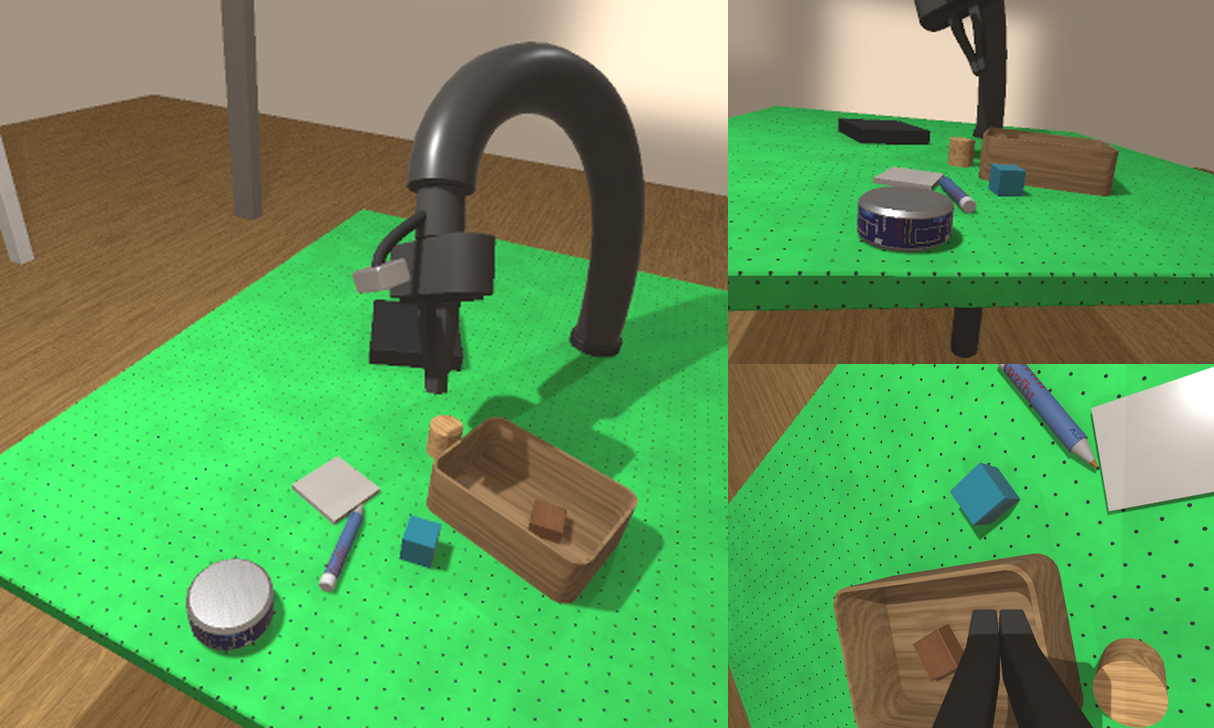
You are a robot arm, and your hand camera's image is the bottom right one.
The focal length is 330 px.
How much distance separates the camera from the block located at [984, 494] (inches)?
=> 10.4
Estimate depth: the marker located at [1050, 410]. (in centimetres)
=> 25.2
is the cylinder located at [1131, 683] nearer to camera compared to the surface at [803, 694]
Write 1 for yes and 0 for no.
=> 1
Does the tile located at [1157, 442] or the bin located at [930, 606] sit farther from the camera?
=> bin
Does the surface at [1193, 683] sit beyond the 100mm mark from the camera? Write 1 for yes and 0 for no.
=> 1
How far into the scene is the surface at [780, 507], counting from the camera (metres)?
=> 0.454
